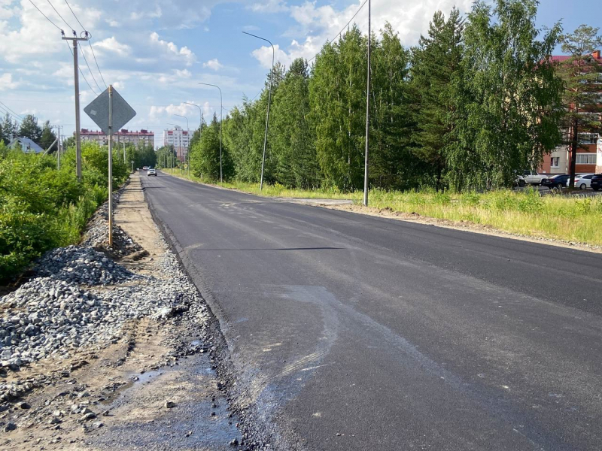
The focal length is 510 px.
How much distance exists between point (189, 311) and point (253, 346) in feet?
5.93

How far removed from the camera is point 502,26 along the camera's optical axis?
36.0m

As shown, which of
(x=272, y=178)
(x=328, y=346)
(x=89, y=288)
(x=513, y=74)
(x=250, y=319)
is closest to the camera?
(x=328, y=346)

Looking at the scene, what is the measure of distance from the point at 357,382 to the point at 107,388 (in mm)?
2214

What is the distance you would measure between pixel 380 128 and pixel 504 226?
2866 cm

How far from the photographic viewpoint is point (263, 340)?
5820 millimetres

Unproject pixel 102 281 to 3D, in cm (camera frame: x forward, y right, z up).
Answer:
(859, -331, -94)

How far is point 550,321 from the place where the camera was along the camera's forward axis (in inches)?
254

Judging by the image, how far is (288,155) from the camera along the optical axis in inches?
2058

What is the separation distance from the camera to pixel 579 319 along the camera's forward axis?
651cm

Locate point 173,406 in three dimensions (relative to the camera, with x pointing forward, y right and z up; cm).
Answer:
(417, -103, -147)

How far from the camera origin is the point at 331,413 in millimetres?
3936

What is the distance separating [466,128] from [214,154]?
139 ft

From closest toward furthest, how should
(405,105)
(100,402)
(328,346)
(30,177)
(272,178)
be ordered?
(100,402) < (328,346) < (30,177) < (405,105) < (272,178)

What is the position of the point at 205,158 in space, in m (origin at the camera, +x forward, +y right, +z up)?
(72.31, -13.48, 9.46)

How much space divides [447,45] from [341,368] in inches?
1633

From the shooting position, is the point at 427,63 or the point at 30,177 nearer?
the point at 30,177

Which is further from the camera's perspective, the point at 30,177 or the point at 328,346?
the point at 30,177

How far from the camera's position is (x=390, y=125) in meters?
44.5

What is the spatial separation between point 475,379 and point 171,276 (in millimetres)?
6310

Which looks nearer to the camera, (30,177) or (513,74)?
(30,177)

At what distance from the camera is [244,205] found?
29203mm

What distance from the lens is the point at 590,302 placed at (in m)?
7.38
